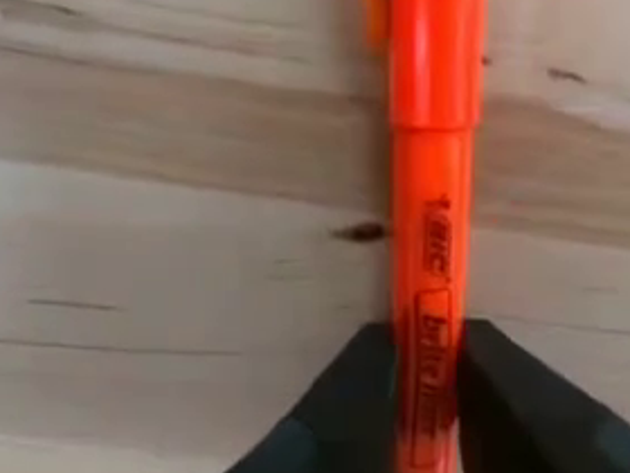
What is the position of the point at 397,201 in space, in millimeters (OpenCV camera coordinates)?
(10, -4, 89)

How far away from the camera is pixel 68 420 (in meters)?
0.11

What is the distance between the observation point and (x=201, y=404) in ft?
0.34

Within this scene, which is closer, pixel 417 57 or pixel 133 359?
pixel 417 57

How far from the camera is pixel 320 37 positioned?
0.09 meters

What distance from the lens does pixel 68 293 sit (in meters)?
0.10

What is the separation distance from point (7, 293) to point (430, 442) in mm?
60

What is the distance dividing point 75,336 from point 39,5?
43mm

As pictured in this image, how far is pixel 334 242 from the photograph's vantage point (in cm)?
9.6

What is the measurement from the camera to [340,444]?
0.222 ft

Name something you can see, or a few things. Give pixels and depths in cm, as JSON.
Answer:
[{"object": "red pen", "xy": [428, 93], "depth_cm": 8.3}]

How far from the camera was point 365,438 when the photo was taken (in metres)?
0.07

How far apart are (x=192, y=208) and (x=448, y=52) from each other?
0.124ft

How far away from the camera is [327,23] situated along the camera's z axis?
0.09 meters

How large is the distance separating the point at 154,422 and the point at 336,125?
0.05 m

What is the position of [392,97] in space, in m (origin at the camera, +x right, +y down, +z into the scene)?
(0.009, -0.016, 0.085)

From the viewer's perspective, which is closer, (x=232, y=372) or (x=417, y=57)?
(x=417, y=57)
